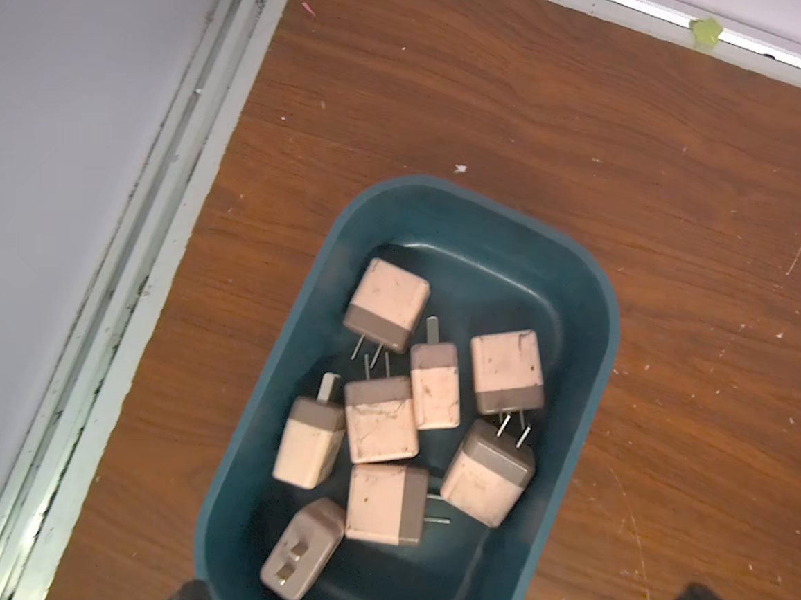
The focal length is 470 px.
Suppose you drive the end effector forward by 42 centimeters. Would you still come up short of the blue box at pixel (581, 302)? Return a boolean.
False
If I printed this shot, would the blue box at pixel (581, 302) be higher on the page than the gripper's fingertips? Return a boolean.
True.
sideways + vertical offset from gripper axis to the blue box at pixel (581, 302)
Move the gripper 3.4 inches to the right and 1.3 inches down.
